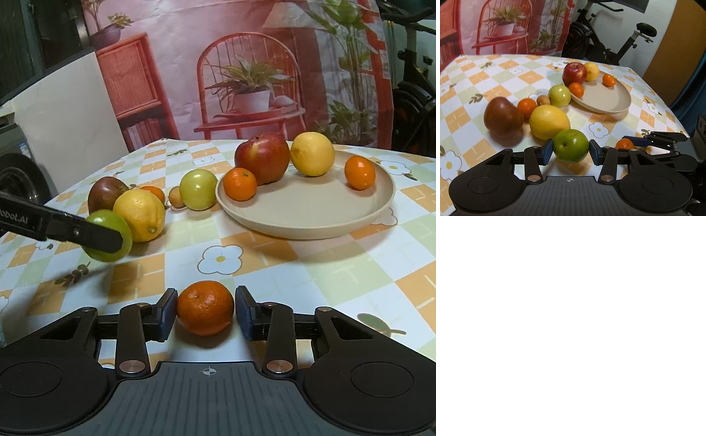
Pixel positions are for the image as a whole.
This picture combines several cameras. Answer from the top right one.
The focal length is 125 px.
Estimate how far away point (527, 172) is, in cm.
6.6
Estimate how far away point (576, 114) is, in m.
0.260
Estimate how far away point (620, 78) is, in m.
0.444
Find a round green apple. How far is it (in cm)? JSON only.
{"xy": [571, 146], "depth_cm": 12.9}
